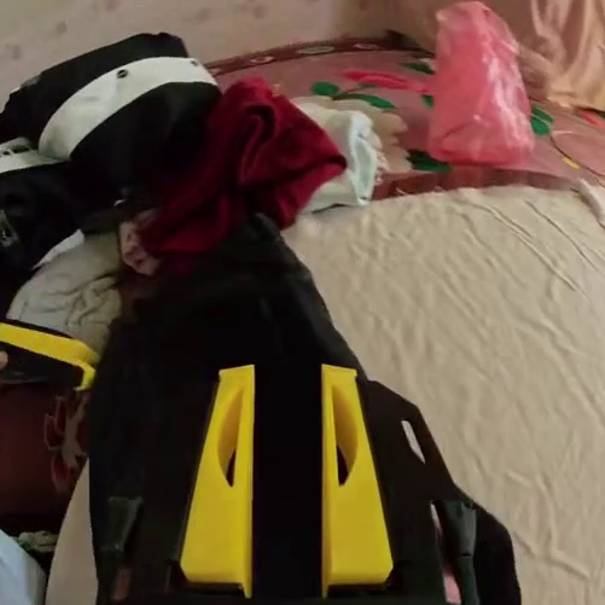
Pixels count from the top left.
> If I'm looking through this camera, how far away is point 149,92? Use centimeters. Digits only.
45.3
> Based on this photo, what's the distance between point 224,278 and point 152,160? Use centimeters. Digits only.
25.2
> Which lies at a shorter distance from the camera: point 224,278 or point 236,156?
point 224,278
